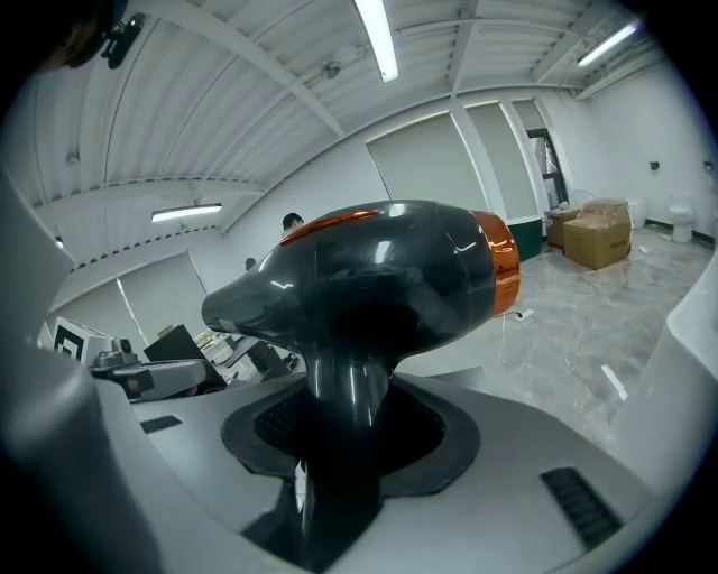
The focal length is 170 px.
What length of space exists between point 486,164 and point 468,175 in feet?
1.15

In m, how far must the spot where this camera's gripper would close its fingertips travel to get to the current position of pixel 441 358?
1.40

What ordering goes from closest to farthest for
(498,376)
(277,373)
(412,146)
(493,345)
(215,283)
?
1. (277,373)
2. (498,376)
3. (493,345)
4. (412,146)
5. (215,283)

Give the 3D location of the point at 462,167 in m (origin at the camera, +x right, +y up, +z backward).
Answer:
(1.684, 1.920, -2.112)

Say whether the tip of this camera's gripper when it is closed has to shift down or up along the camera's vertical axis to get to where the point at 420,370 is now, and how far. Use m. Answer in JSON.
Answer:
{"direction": "down", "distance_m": 0.595}

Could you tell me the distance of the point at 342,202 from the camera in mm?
2813

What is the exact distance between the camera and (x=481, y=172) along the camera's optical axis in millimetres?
1989

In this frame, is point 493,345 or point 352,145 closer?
point 493,345

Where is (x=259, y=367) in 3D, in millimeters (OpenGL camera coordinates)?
(-201, -164, -305)

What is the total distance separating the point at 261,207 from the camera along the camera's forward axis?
3.17 metres

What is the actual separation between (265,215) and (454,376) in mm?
4031

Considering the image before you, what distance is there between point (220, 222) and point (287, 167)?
7.457 feet

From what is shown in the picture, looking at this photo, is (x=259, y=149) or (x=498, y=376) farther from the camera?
(x=259, y=149)

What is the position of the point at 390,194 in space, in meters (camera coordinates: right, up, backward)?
(0.567, 1.563, -2.601)

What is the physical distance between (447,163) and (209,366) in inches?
154.37

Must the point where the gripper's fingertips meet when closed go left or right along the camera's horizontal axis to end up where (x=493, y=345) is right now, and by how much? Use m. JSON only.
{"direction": "right", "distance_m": 1.044}

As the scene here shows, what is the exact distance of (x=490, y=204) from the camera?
2.14 meters

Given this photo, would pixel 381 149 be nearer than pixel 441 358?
No

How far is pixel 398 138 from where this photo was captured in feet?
7.25

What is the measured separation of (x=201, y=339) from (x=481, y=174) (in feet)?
19.80

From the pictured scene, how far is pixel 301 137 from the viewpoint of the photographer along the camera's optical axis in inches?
78.33

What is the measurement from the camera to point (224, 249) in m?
3.58

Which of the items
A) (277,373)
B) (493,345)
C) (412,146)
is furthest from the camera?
(412,146)

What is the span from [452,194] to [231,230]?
4857mm

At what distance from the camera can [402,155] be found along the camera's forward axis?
7.577ft

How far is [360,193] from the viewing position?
2694mm

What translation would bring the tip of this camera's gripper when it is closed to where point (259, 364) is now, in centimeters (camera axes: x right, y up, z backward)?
(-19.2, -10.5, -19.7)
